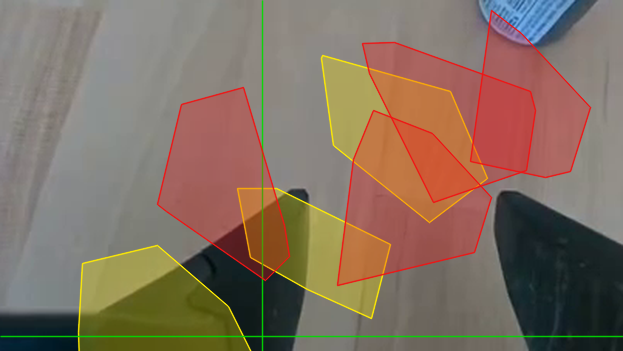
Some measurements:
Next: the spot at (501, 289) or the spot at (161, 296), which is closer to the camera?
The spot at (161, 296).
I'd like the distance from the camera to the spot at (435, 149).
Depth: 6 in.
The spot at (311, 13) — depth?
That's 6 in.
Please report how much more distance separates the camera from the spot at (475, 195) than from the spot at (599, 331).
Looks like 3 in.
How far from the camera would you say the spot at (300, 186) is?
The depth is 6 in.
